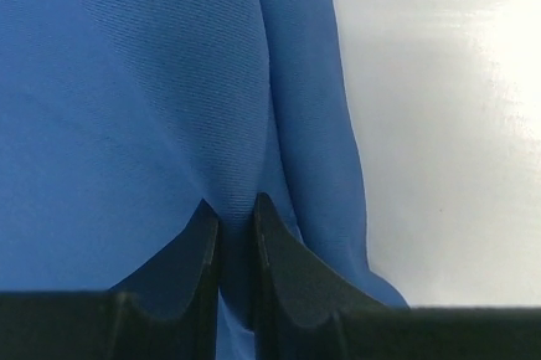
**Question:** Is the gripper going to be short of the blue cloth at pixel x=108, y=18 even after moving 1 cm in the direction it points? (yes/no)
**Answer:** Yes.

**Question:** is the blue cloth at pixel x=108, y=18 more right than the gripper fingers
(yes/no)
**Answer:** No.

